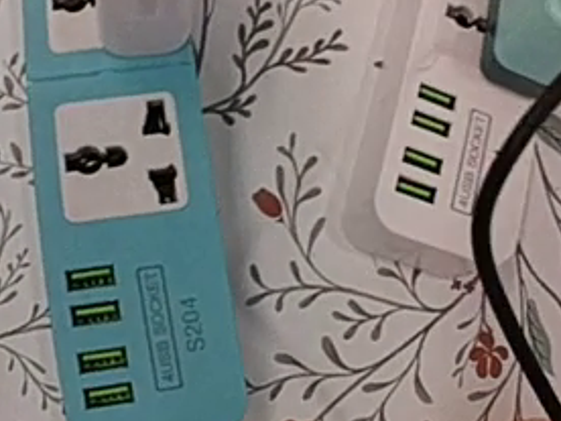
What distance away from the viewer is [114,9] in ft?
0.540

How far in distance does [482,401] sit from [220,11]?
0.161 metres

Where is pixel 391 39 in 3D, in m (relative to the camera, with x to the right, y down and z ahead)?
(0.038, -0.059, 0.233)

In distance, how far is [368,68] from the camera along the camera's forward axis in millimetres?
239

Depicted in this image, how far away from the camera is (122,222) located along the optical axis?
0.595ft

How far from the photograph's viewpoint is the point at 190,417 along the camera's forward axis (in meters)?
0.174

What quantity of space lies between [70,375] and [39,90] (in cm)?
7.8

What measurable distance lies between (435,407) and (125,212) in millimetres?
119

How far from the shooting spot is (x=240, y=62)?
23.0 cm

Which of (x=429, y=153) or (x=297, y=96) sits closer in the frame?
(x=429, y=153)

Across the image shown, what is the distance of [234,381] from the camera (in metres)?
0.179

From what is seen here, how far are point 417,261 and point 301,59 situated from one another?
0.258 ft

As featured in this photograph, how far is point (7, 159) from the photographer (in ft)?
0.680

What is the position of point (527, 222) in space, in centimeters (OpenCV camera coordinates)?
(8.9, 0.4, 24.0)

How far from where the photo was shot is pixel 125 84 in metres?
0.189

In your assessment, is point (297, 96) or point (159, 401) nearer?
point (159, 401)

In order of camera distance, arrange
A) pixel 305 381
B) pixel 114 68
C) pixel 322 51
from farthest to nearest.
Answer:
1. pixel 322 51
2. pixel 305 381
3. pixel 114 68

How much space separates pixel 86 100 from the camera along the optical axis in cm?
18.6

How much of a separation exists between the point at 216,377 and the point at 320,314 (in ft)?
0.167

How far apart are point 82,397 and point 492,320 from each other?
0.139 metres

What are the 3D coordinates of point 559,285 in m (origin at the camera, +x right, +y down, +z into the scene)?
(0.102, 0.027, 0.238)

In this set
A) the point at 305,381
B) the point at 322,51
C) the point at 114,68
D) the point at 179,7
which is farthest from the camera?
the point at 322,51

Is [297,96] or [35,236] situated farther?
[297,96]
